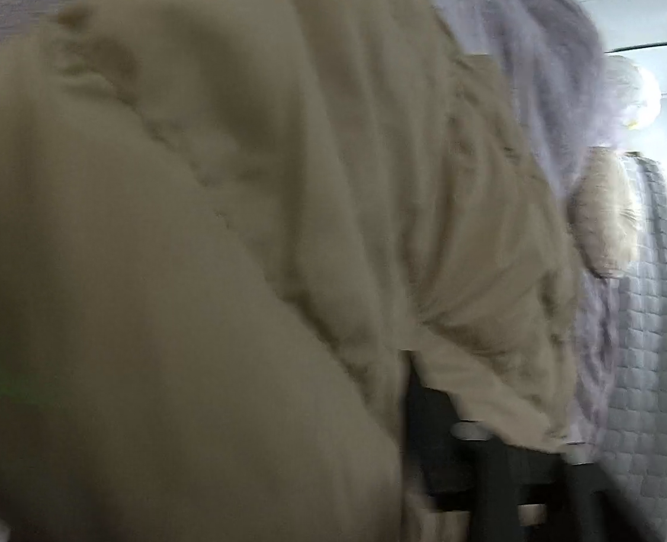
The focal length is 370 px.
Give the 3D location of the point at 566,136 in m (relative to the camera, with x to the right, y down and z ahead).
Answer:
(0.520, -0.299, 0.660)

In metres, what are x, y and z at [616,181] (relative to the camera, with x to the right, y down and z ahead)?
(0.784, -0.245, 0.771)

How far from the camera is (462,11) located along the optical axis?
13.71 inches

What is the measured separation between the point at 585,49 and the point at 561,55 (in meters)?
0.105

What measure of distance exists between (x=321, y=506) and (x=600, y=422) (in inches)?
39.06

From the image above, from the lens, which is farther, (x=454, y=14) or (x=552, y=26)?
(x=552, y=26)

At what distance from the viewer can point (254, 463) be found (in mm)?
56

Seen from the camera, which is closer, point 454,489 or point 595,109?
point 454,489

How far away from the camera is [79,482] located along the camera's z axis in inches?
1.54

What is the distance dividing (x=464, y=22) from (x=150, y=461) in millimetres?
485

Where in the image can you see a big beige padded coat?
[227,193]

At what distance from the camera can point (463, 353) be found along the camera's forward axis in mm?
173

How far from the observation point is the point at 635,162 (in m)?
1.253

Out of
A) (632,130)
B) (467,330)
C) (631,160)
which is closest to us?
(467,330)

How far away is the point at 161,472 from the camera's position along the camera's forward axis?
0.152ft

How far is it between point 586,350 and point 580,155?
0.479 m

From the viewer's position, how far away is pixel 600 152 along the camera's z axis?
30.84 inches

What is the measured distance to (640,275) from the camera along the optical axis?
104.4 cm
